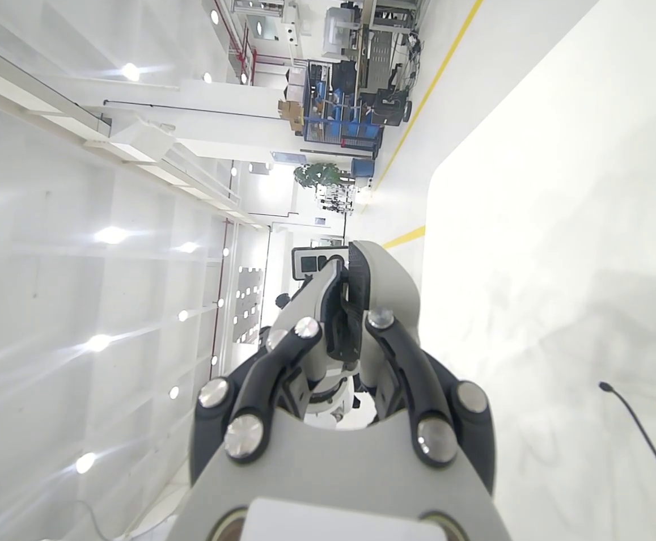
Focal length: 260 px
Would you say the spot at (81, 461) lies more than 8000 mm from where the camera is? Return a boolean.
false
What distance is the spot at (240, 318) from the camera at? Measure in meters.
7.858 m
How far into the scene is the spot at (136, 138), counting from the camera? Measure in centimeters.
452.5 cm
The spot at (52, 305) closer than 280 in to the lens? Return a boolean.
true
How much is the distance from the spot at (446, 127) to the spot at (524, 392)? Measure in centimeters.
238.6 cm
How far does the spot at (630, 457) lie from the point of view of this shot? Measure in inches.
6.2 in
